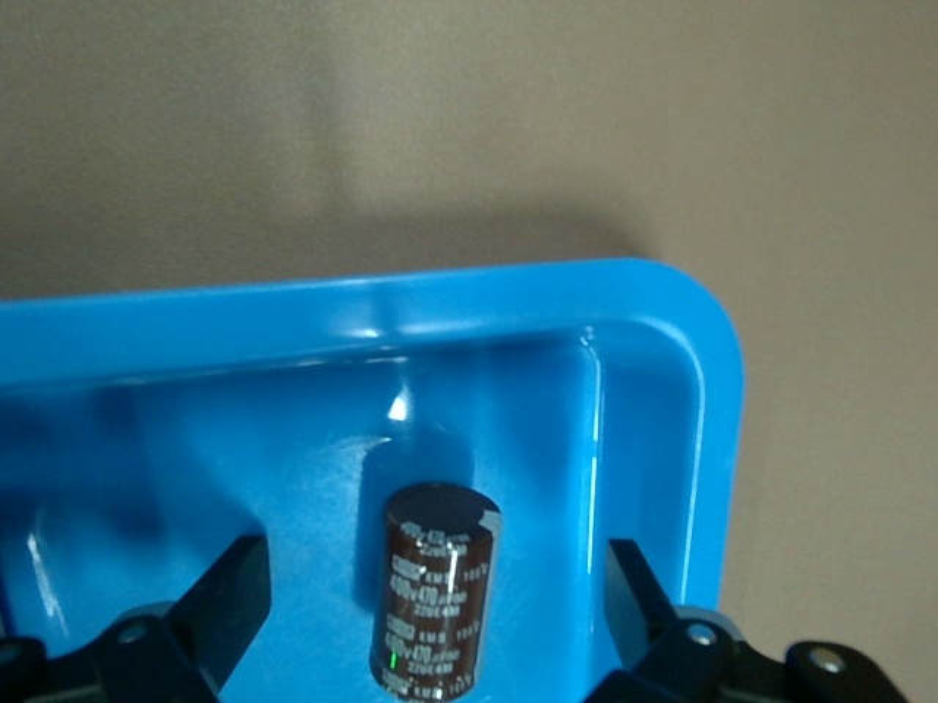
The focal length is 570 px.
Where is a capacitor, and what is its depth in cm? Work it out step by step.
Pixel: (444, 526)
Endpoints: (383, 587), (489, 598)
Size in the image = √((489 - 383)² + (598 - 587)²) = 107 px
Physical size ≈ 2.6 cm
Distance = focal length × physical size / size in the image = 570 × 2.6 / 107 = 13.9 cm
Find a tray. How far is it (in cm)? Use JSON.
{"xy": [178, 423], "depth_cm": 13.0}
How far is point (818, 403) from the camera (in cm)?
19.3
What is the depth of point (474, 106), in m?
0.13
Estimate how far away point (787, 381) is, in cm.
18.6
